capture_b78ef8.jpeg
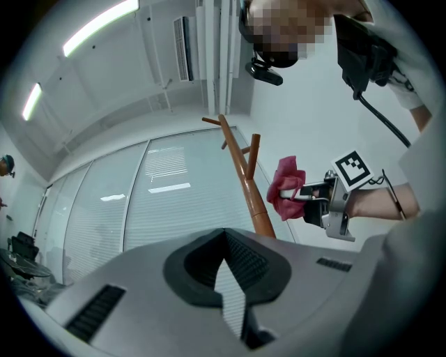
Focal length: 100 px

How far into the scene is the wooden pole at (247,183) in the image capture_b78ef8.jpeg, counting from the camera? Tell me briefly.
Close to 20.8 cm.
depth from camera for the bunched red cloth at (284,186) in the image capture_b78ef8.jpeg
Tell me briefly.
19.9 cm from the camera.
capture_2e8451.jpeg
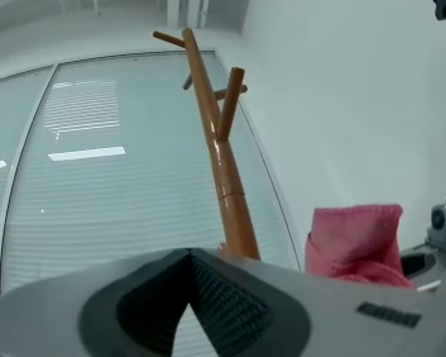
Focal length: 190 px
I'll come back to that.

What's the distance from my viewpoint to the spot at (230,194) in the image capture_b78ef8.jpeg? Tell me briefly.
68.1 cm from the camera.
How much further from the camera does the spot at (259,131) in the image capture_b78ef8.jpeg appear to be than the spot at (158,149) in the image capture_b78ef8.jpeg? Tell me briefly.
Around 20.7 cm deeper.
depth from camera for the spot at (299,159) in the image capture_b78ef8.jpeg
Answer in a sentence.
The depth is 71.8 cm.
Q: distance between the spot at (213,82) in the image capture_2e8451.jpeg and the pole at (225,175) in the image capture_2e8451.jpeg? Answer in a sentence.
I'd say 87.5 cm.
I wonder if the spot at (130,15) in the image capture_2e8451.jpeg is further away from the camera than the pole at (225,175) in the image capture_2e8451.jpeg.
Yes.
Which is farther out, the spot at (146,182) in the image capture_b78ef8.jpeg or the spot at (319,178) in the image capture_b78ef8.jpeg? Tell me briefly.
The spot at (146,182) in the image capture_b78ef8.jpeg, by depth.
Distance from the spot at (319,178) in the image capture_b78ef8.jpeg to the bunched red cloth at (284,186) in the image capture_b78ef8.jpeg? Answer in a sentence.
It comes to 63.5 cm.
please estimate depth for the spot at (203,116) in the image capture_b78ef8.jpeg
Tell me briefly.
Roughly 126.9 cm from the viewpoint.
